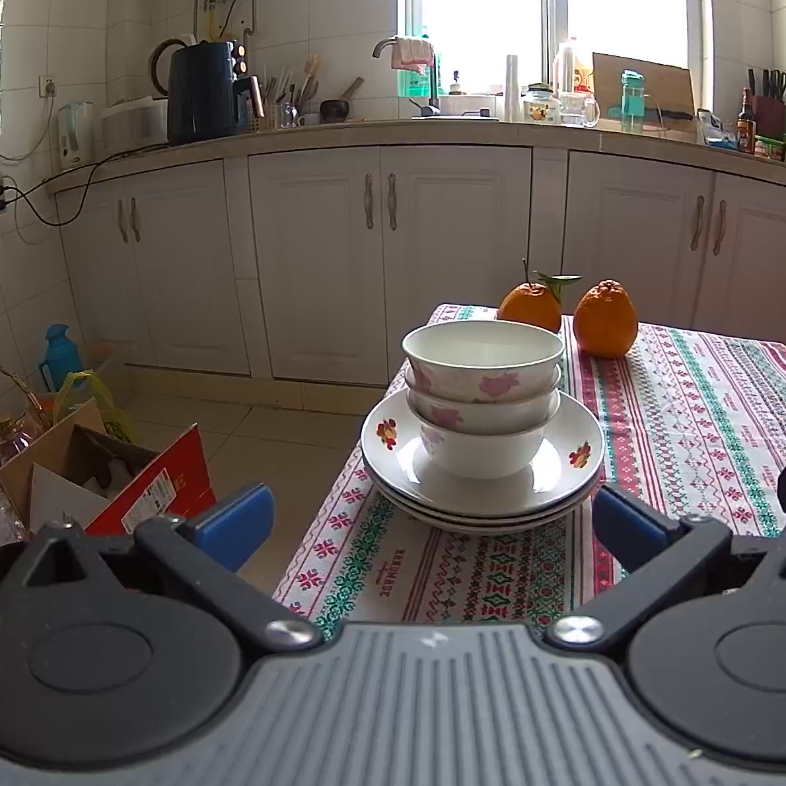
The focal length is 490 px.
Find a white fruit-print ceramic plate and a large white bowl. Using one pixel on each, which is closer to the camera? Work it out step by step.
White fruit-print ceramic plate: at (569, 456), depth ≈ 36.9 cm
Large white bowl: at (522, 372), depth ≈ 29.4 cm
Depths: 29.4 < 36.9
Closer: large white bowl
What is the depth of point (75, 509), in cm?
65.4
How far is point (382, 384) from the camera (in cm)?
143.2
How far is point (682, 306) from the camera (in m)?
1.181
